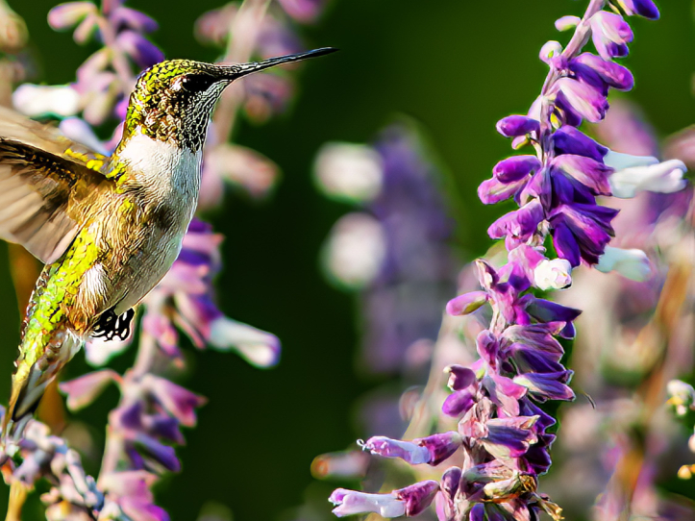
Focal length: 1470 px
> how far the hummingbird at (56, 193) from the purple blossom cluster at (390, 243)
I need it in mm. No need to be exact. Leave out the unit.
69
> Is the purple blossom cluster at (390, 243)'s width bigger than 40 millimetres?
No
